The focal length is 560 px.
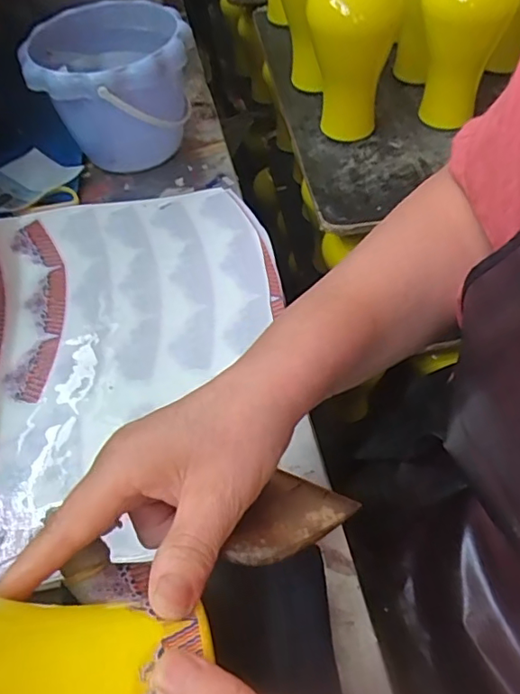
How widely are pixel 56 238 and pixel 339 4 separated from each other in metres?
0.391

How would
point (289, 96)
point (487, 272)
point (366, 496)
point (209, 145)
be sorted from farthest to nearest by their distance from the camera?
point (289, 96)
point (209, 145)
point (366, 496)
point (487, 272)

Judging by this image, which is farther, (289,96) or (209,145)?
(289,96)

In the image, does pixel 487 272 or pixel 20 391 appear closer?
pixel 487 272

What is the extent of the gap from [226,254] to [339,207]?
212 millimetres

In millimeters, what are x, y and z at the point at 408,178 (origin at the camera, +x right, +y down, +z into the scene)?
(180, -203, 683)

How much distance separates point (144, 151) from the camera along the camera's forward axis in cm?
56.6

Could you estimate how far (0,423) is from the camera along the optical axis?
1.315ft

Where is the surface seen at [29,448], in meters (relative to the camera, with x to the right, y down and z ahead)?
(-0.160, 0.071, 0.388)

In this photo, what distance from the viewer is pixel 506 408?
238mm

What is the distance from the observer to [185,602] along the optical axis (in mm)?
218

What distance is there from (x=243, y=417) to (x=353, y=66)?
577 mm

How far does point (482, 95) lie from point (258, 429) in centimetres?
71.3

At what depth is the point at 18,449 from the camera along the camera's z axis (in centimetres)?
38.7

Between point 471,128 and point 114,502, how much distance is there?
0.293 meters

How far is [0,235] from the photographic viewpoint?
20.52 inches

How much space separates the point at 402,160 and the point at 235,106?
75.4cm

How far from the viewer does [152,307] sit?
46.7 centimetres

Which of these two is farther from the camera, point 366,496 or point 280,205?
point 280,205

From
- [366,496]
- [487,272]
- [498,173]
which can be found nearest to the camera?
[487,272]

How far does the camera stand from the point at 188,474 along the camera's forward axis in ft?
0.778

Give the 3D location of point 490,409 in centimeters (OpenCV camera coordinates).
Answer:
(10.5, 2.8, 25.1)

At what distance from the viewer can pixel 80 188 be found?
57.1 centimetres
